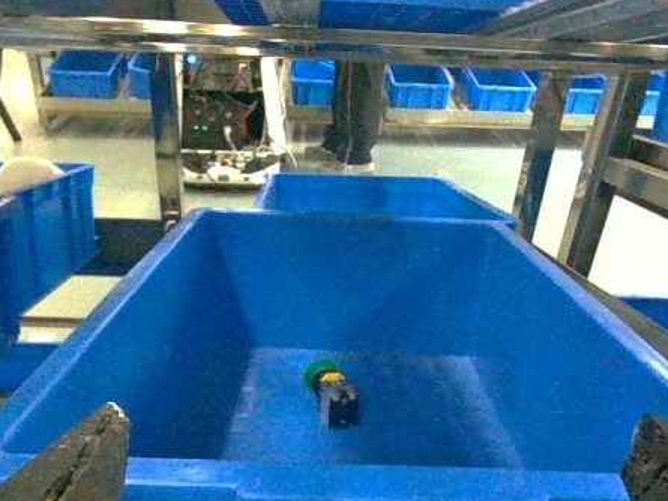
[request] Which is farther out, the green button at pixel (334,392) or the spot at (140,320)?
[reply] The more distant is the green button at pixel (334,392).
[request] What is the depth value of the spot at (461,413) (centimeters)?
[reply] The camera is 61.3 centimeters from the spot at (461,413).
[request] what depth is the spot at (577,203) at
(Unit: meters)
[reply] It's about 1.095 meters away.
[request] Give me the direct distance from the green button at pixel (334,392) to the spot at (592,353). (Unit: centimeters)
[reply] It comes to 23.8 centimeters.
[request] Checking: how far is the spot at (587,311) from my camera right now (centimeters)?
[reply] Its depth is about 43.2 centimeters.
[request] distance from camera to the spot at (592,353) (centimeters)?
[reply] I'd say 41.6 centimeters.
